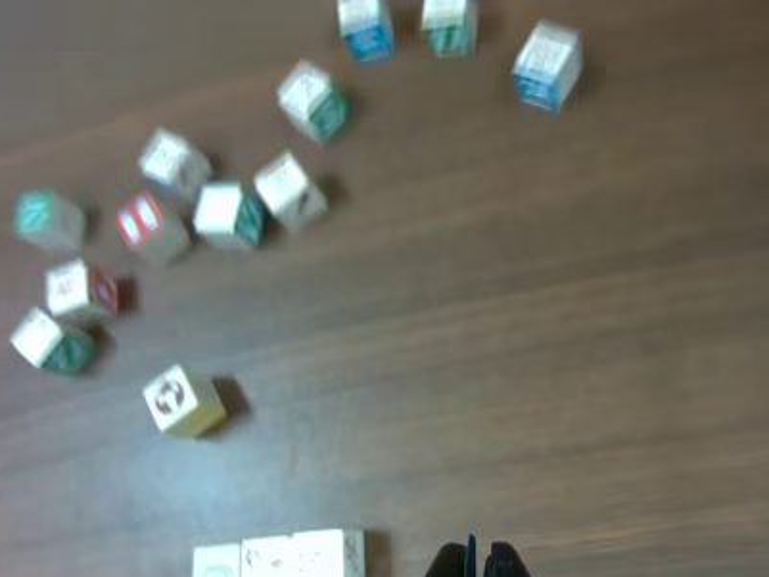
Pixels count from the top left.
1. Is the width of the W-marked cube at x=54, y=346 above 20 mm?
yes
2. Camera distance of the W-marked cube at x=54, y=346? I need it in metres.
approx. 0.41 m
